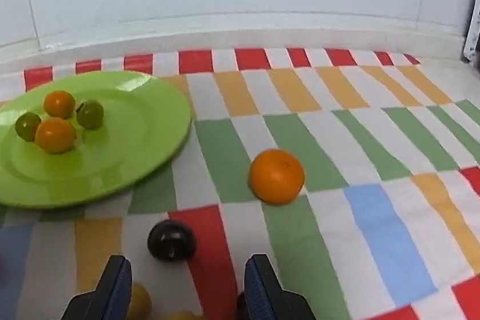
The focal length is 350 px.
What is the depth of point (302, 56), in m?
0.446
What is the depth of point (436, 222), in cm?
22.5
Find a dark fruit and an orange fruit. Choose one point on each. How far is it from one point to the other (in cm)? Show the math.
Dark fruit: at (171, 240), depth ≈ 20.8 cm
Orange fruit: at (276, 175), depth ≈ 23.8 cm
Offset across the image ≈ 8.0 cm
Depth offset = 23.8 - 20.8 = 3.0 cm
Total distance = √(offset across the image² + depth offset²) = √(8.0² + 3.0²) = 8.5 cm
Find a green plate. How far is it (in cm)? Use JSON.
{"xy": [146, 113], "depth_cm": 34.1}
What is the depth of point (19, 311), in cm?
19.1
